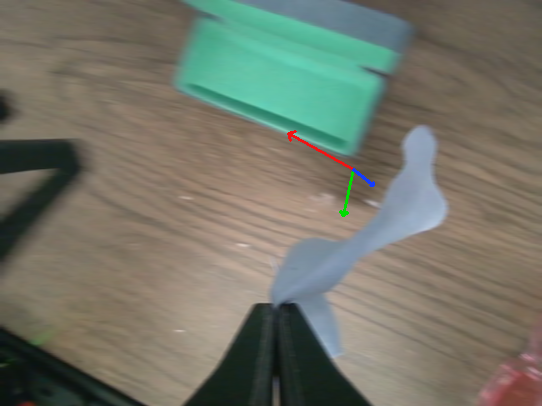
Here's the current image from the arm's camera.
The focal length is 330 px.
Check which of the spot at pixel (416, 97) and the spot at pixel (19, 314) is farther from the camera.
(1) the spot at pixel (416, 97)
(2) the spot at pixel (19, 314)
2
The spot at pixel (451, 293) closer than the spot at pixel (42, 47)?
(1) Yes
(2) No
1
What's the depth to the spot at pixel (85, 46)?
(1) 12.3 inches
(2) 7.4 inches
1
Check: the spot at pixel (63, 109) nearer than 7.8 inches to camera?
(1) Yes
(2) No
2
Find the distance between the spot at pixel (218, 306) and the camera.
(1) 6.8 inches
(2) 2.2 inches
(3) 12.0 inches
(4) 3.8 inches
3
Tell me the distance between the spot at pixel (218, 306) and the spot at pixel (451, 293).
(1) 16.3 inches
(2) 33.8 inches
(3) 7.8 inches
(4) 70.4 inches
3
